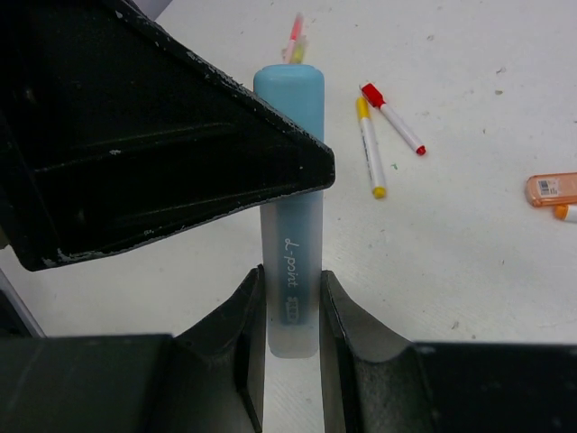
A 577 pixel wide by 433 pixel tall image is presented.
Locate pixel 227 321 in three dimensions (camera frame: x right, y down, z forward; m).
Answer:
(-0.017, 0.025, 0.088)

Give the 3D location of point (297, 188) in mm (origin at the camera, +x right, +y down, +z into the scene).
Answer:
(1, -10, 107)

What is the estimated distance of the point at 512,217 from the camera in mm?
299

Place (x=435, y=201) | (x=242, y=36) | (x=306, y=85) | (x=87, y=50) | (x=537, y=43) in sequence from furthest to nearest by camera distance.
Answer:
(x=242, y=36), (x=537, y=43), (x=435, y=201), (x=306, y=85), (x=87, y=50)

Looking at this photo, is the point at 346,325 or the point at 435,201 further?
the point at 435,201

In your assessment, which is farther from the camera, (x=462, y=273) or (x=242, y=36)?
(x=242, y=36)

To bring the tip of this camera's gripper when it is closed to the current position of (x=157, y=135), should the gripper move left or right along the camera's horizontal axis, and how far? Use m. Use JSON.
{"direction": "left", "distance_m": 0.033}

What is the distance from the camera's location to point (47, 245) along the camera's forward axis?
3.18 inches

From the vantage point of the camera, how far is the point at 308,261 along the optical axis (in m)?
0.13

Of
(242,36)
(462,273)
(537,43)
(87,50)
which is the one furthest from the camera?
(242,36)

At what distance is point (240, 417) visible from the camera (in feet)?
0.24

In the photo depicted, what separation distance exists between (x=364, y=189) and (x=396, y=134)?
6.9 cm

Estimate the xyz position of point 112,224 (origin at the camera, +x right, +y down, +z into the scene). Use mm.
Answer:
(-49, 1, 94)

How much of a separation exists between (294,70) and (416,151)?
0.27 metres

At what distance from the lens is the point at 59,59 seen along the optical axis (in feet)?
0.25

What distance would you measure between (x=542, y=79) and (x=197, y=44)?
459mm

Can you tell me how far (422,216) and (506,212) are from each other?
0.225 ft

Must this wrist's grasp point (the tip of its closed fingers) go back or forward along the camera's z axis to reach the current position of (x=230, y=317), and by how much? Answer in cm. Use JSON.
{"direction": "back", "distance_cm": 5.8}

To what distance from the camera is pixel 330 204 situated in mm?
360

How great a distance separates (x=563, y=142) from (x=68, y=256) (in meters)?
0.38

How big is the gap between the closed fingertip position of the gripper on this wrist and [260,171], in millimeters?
59

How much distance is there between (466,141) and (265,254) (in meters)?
0.28

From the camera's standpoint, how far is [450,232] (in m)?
0.31

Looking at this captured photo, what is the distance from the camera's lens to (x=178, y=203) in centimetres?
9.7

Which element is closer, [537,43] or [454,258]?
[454,258]

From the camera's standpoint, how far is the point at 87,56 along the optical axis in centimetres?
7.7

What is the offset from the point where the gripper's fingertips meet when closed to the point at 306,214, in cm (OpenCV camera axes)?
(0.5, -2.1, -2.4)
